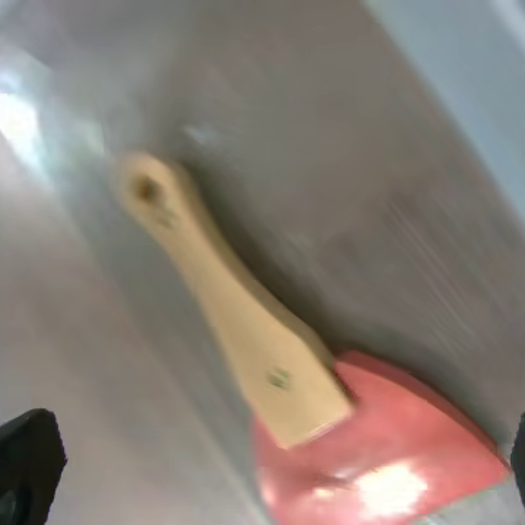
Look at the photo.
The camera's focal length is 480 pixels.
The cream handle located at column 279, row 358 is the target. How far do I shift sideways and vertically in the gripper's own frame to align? Move the gripper 0.2 centimetres to the left and 3.5 centimetres down.
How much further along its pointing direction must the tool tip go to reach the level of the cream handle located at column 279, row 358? Approximately 7.3 centimetres.
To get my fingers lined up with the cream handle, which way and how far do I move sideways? 0.2 centimetres to the left, approximately.
